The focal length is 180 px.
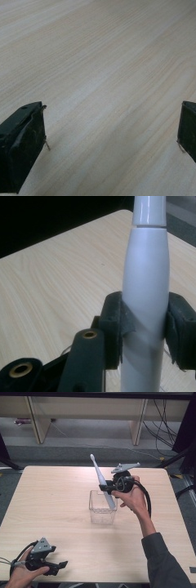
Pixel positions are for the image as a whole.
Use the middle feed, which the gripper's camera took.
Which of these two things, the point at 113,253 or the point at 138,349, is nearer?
the point at 138,349

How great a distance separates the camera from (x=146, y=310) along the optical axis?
0.270ft

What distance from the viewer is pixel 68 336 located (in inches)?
11.99

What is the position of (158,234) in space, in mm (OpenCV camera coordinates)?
(27, -27, 76)

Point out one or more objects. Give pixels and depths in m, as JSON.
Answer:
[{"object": "toothbrush", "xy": [145, 278], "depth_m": 0.080}]

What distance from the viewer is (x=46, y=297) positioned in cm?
36.8

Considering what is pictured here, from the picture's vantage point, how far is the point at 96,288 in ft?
1.187

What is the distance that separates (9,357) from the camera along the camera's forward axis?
303 millimetres

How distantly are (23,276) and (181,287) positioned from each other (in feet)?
1.108

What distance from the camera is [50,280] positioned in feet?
1.308

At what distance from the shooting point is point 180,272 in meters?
0.350

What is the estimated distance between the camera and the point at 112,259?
0.410m

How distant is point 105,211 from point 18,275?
0.403m

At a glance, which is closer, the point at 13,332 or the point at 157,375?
the point at 157,375

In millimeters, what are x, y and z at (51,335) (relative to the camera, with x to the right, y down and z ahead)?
(-75, 69, 313)

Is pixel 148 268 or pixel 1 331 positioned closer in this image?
pixel 148 268

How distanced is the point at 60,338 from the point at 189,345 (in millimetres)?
262

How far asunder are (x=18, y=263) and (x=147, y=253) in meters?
0.434
